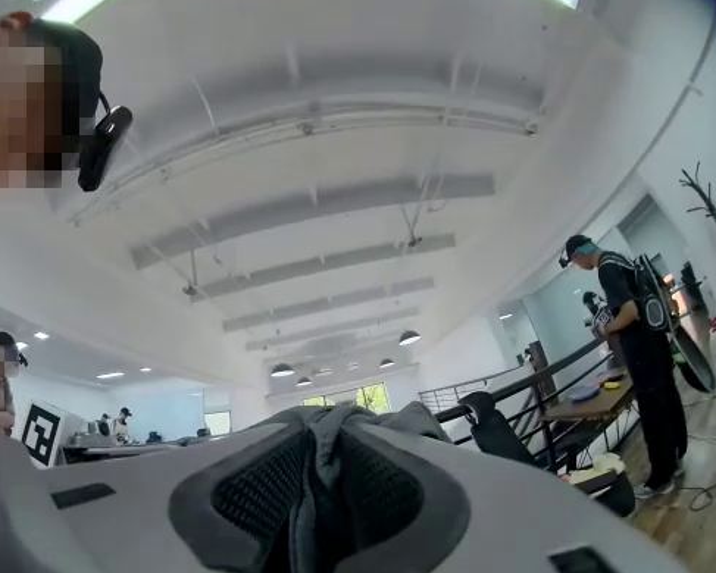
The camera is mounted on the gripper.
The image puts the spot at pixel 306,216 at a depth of 9.5 feet.
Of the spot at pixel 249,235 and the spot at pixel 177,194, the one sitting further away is the spot at pixel 249,235.
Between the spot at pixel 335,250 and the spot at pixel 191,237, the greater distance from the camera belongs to the spot at pixel 335,250.
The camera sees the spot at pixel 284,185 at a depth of 8.3 feet.
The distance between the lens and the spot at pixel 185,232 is 8.0 feet.
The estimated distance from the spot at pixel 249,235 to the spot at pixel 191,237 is 2.7 feet.
